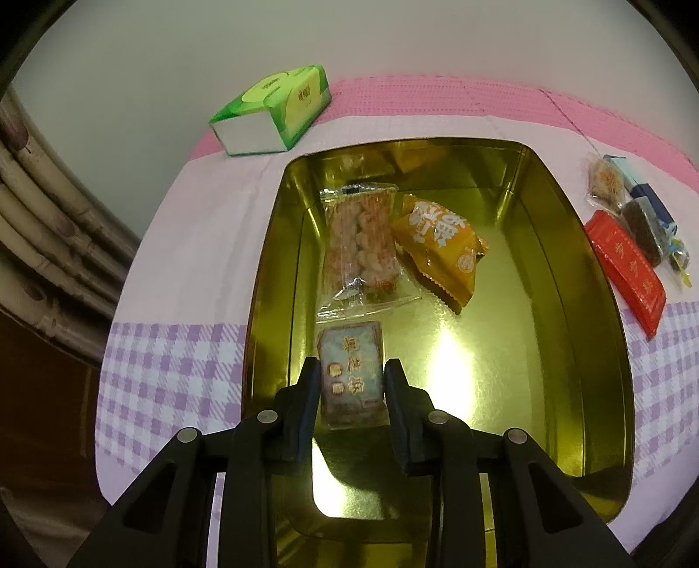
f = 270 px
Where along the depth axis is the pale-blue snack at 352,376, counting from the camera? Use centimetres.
About 11.8 cm from the camera.
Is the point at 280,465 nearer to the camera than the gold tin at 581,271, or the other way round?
Going with the point at 280,465.
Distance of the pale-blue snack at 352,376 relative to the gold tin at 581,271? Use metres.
They're about 0.138 m apart.
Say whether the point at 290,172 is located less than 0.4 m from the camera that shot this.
Yes.
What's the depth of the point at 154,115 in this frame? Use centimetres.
The camera is 32.7 cm from the point at 154,115.
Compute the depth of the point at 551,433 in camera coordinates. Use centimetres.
Roughly 10.5 cm.
